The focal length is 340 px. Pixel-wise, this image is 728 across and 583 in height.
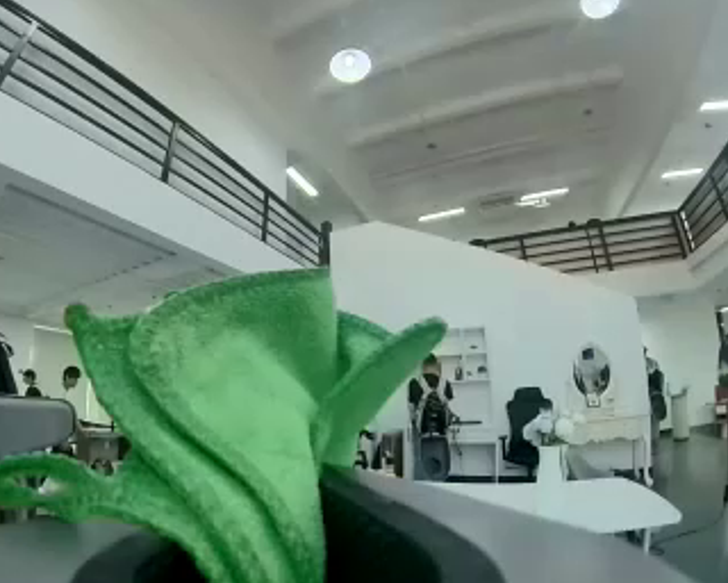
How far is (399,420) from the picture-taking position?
388.7 centimetres

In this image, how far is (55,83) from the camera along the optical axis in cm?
164.3

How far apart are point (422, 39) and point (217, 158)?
3576 millimetres

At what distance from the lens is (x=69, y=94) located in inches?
69.57

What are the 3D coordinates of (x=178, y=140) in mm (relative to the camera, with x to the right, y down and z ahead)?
(-1654, -1424, 2697)

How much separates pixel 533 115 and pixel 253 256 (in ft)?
18.677

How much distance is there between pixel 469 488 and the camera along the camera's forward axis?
1386mm

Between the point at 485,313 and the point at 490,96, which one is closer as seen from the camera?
the point at 485,313

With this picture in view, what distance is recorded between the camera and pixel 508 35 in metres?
4.391

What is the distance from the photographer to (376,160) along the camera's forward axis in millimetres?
6977

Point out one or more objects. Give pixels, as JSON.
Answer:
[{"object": "cloth", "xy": [240, 406]}]

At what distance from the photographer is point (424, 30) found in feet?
14.289

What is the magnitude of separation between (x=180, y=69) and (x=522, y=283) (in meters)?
4.539

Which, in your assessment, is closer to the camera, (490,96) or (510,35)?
(510,35)

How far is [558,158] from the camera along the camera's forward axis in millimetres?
6777

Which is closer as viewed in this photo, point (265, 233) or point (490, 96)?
point (265, 233)

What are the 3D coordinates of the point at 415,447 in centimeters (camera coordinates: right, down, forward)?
(58.7, 166.0, 352.6)

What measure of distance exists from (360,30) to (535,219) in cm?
606.1
